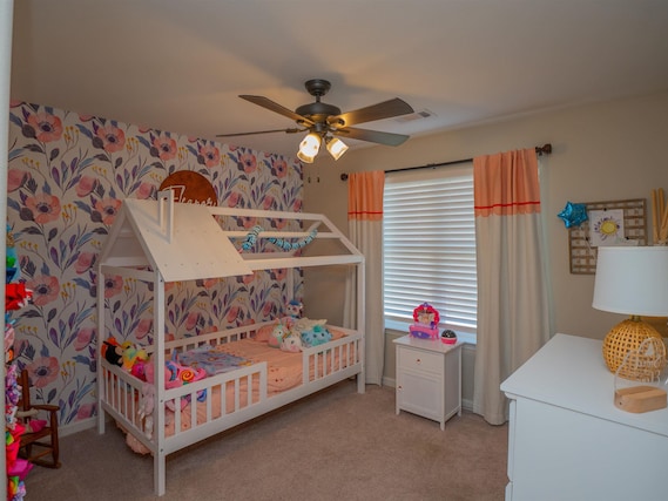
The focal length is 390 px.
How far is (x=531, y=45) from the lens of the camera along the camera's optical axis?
6.42 ft

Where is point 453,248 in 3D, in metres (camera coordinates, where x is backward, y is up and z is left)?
(-3.54, 0.02, -1.09)

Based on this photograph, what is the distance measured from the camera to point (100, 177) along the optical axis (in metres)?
3.07

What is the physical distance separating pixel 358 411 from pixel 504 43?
287 centimetres

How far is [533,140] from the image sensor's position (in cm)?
304

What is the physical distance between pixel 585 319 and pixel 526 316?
0.38m

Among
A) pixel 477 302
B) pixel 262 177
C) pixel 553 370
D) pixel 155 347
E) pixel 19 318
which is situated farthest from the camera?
pixel 262 177

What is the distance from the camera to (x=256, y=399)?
9.17 ft

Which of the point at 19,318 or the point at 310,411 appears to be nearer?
the point at 19,318

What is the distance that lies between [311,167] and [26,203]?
2.75 meters

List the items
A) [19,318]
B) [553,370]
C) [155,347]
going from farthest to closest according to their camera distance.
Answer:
1. [19,318]
2. [155,347]
3. [553,370]

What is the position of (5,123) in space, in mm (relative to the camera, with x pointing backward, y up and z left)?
(-736, 245, 634)

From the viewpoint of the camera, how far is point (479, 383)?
3.22 metres

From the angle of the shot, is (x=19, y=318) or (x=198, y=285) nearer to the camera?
(x=19, y=318)

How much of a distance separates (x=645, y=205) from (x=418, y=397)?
2.13 meters

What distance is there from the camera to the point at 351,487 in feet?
7.69

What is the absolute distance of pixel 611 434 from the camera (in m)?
1.24

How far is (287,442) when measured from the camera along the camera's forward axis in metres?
2.84

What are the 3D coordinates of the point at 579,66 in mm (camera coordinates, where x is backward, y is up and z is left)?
(-2211, 1046, -1391)

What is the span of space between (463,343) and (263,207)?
2449mm

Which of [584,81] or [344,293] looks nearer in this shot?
[584,81]

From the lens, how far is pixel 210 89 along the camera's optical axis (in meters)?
2.46

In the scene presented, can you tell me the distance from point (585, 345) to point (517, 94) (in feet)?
5.49
